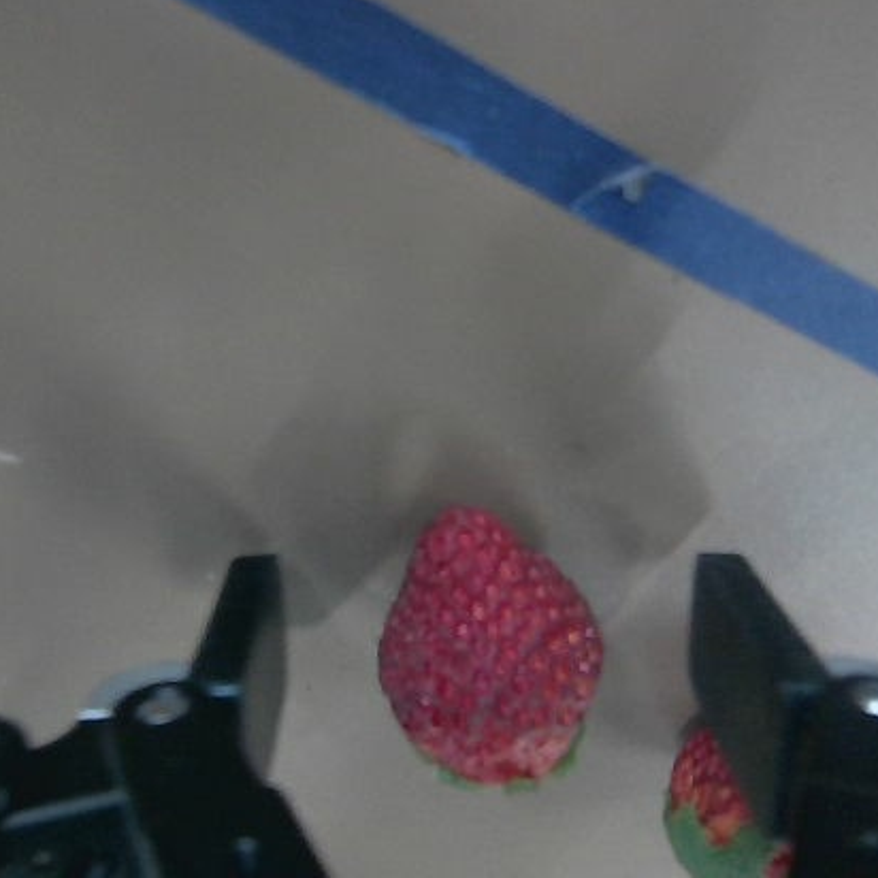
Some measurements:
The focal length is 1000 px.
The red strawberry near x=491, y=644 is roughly 1 in across.
